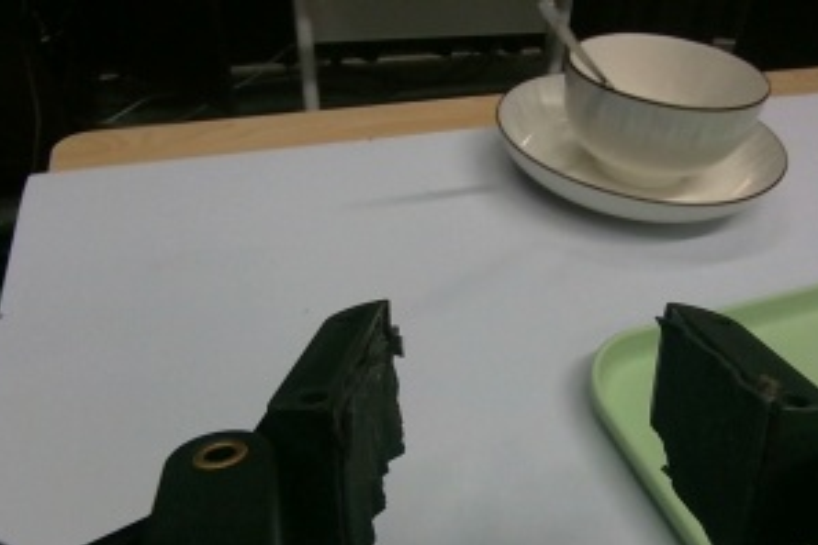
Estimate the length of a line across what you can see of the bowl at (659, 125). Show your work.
Actual size ≈ 10.2 cm
Edges: (565, 110), (758, 110)
Size in the image = 758 - 565 = 193 px
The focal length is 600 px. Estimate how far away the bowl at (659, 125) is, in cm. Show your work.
Depth = focal length × actual size / size in the image = 600 × 10.2 / 193 = 31.7 cm
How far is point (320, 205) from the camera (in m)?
0.344
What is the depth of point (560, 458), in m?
0.230
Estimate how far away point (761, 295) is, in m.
0.314
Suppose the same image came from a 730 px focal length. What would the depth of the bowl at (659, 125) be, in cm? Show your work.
Depth = focal length × actual size / size in the image = 730 × 10.2 / 193 = 38.6 cm
